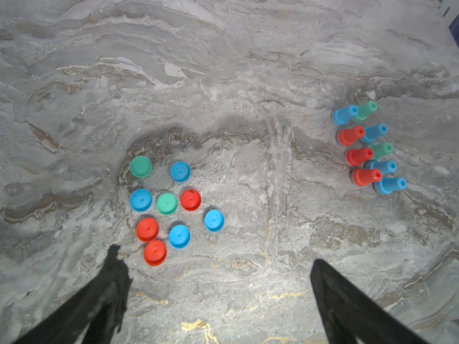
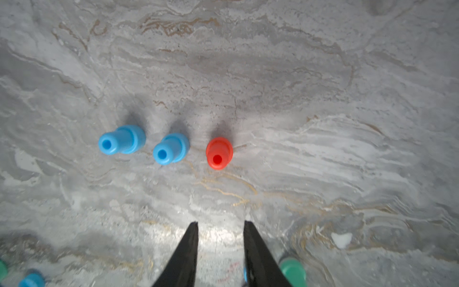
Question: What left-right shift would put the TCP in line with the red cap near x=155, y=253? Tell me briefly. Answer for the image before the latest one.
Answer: 77 mm left.

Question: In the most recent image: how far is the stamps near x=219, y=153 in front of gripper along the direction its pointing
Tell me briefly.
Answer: Looks like 48 mm.

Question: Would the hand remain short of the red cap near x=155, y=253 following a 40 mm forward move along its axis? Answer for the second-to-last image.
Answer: yep

